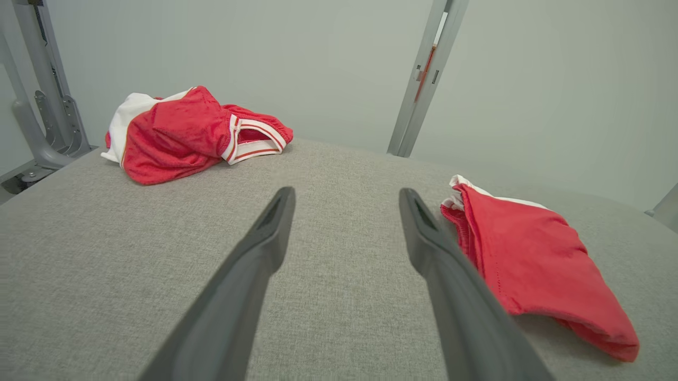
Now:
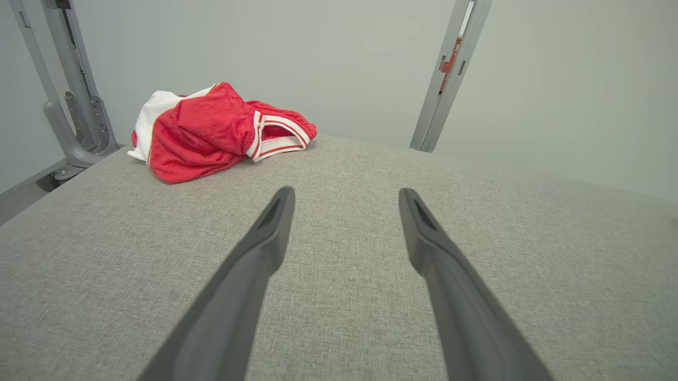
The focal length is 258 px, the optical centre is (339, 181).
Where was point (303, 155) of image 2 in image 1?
[279, 159]
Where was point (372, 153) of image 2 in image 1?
[347, 157]
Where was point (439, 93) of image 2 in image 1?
[415, 101]
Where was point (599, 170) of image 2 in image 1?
[563, 175]
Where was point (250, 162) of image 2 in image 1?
[225, 164]
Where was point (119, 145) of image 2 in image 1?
[92, 146]
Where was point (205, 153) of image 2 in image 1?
[180, 155]
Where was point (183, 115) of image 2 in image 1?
[158, 118]
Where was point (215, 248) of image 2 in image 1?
[188, 248]
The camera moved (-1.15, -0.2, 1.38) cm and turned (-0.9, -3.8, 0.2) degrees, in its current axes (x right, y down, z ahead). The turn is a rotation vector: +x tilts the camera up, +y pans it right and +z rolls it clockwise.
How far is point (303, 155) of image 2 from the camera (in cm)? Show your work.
Same point in image 1: (279, 159)
Lens distortion: small
With the camera's turn undone = (279, 159) rotated by (0.9, 3.8, -0.2) degrees = (297, 155)
Disparity in x = 297 − 303 = -6 px, too small to triangulate
Depth ≈ 36.8 cm
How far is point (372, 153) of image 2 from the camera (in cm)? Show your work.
Same point in image 1: (347, 157)
Lens distortion: small
With the camera's turn undone = (347, 157) rotated by (0.9, 3.8, -0.2) degrees = (364, 153)
Disparity in x = 364 − 372 = -8 px, too small to triangulate
Depth ≈ 41.7 cm
